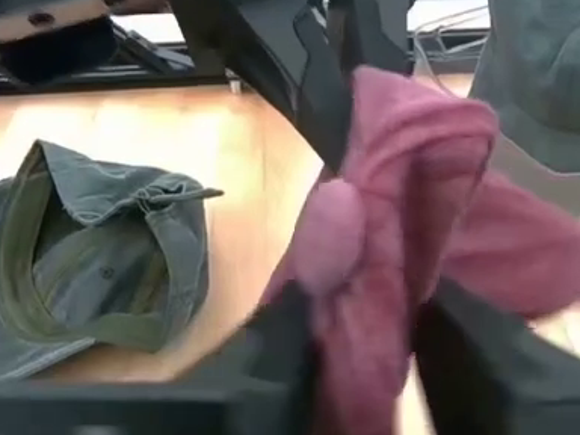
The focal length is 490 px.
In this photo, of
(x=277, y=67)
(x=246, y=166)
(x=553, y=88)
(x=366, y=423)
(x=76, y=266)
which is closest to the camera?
(x=366, y=423)

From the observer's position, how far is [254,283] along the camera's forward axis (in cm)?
41.6

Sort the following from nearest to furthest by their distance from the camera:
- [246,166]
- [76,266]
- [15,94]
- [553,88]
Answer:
[553,88] → [76,266] → [246,166] → [15,94]

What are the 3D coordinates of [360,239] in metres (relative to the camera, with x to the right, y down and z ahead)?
(0.012, 0.004, 0.080)

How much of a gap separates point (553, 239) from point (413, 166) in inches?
1.62

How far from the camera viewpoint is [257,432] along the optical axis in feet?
0.154

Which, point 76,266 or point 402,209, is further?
point 76,266

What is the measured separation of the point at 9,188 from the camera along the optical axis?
1.363ft

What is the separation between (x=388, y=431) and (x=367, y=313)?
0.80 inches

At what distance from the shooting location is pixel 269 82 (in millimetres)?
132

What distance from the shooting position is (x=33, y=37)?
0.146m

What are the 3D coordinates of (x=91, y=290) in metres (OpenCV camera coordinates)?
(-0.151, 0.056, 0.386)

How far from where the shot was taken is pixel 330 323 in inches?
3.23

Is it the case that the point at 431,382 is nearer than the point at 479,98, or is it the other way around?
the point at 431,382

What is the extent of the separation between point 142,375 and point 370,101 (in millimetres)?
327

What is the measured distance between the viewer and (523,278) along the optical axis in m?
0.099

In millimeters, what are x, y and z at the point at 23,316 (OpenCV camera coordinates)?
(-203, 76, 390)

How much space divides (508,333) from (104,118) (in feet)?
1.947

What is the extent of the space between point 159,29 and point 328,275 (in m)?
0.683

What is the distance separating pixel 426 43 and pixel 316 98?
22.00 inches

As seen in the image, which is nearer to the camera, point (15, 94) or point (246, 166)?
point (246, 166)

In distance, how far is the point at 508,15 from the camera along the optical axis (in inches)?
14.92

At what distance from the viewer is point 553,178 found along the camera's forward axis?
1.260 ft
